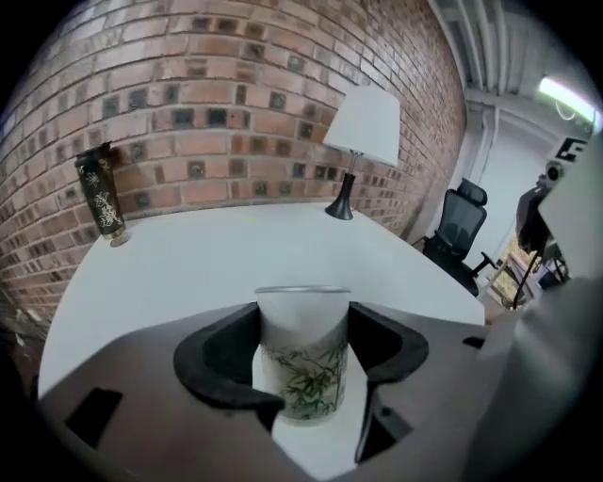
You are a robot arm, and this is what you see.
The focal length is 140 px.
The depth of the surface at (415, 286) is 9.2 in.
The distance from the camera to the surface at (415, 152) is 27.7 in.
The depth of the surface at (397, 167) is 26.7 in.
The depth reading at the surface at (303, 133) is 14.2 in.
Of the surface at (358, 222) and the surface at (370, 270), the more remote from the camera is the surface at (358, 222).
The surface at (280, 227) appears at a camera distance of 13.2 in.
